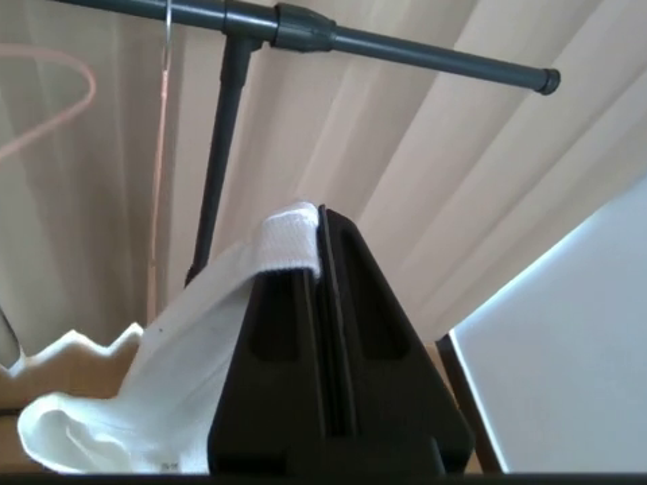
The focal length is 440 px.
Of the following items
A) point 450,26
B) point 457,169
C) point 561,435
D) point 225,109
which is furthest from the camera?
point 561,435

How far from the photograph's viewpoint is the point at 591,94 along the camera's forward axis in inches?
35.33

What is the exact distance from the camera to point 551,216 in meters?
1.233

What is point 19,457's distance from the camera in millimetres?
1118

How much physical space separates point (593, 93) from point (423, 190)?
0.366m

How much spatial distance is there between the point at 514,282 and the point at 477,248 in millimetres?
306

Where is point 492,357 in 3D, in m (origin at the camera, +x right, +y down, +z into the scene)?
(0.579, 0.399, 1.568)

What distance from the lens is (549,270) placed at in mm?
1380

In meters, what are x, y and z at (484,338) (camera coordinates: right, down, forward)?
(0.565, 0.342, 1.604)

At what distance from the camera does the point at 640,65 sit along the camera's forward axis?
0.868m

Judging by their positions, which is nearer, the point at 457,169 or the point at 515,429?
the point at 457,169

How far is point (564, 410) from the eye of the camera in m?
1.340

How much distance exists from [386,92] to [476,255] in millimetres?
714

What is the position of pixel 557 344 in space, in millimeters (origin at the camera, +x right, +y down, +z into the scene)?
(688, 302, 1358)

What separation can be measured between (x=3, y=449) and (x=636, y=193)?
185.2cm

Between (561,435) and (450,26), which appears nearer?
(450,26)

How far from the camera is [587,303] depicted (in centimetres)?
127.8

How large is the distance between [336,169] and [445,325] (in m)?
1.033

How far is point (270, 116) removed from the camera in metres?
0.755

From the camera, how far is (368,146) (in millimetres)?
864

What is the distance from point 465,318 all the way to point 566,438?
19.58 inches

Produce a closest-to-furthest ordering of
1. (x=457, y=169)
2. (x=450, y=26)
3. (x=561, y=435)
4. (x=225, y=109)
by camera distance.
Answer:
1. (x=225, y=109)
2. (x=450, y=26)
3. (x=457, y=169)
4. (x=561, y=435)
